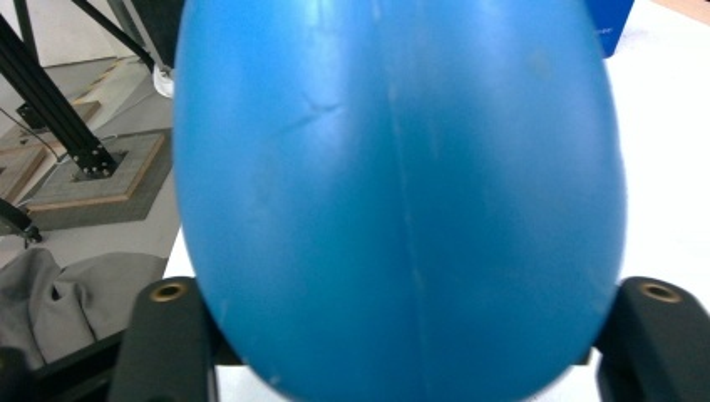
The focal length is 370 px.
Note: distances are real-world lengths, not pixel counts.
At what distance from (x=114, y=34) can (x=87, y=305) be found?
78.77 inches

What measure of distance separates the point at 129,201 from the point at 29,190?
50.9 cm

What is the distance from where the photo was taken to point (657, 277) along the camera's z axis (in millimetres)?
183

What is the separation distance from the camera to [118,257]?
36.9cm

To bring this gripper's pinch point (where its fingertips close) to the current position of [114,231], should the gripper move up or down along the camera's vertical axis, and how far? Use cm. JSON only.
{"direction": "down", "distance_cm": 10.0}

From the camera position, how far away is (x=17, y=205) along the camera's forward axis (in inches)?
54.45

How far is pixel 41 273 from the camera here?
1.170ft

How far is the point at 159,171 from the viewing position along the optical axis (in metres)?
1.428

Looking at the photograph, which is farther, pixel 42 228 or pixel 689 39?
pixel 42 228

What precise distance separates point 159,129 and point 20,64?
1.787ft

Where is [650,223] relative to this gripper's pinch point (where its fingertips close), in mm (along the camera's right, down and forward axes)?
(161, 7, 95)

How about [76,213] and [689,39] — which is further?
[76,213]

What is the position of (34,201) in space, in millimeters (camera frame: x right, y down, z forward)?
(-1204, 5, 1359)

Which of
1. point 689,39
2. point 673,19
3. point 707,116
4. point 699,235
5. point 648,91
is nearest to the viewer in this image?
point 699,235

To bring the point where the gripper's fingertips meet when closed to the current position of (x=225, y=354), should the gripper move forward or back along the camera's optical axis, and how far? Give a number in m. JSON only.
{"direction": "back", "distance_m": 0.048}

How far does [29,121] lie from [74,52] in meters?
0.952

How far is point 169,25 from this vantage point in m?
1.699

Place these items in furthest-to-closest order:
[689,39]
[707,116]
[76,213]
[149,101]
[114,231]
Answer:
[149,101]
[76,213]
[114,231]
[689,39]
[707,116]

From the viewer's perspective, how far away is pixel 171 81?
6.036 feet

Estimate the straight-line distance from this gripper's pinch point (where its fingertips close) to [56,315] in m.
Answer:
0.335

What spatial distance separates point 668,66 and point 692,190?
0.172 meters

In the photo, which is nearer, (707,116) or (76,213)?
(707,116)

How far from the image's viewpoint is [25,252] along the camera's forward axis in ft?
1.224

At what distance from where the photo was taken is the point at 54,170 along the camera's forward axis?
5.021ft

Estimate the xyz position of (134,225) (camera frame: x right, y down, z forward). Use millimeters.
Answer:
(-748, 84, 1233)

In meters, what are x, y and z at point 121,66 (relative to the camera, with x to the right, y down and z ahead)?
(-1.494, -0.862, 2.315)

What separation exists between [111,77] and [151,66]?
1.486 feet
